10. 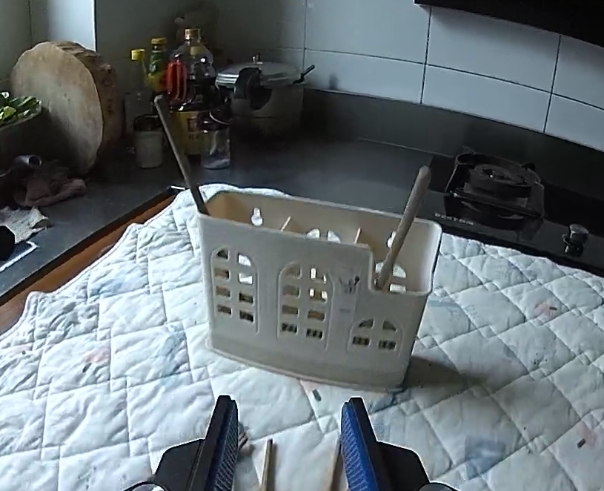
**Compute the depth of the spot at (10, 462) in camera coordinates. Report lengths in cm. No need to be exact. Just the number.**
28

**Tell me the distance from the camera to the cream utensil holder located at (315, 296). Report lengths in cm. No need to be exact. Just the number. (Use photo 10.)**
36

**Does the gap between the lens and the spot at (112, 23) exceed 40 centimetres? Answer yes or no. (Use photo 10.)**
Yes

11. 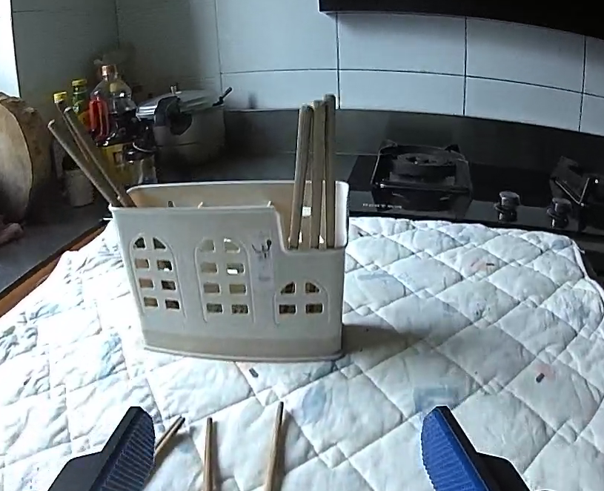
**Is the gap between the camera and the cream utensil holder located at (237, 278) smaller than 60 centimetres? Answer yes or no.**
Yes

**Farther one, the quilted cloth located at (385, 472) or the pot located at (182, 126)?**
pot

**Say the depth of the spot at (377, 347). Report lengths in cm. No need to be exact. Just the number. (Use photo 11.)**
41

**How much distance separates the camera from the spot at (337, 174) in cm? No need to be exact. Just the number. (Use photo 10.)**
94

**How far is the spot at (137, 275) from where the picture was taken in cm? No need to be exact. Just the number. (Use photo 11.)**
38

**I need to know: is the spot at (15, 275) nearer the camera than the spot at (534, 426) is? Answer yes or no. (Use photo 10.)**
No

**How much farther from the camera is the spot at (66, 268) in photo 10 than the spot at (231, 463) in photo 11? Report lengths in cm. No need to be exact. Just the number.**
28

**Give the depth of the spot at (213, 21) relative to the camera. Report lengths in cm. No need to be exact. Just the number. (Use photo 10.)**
121

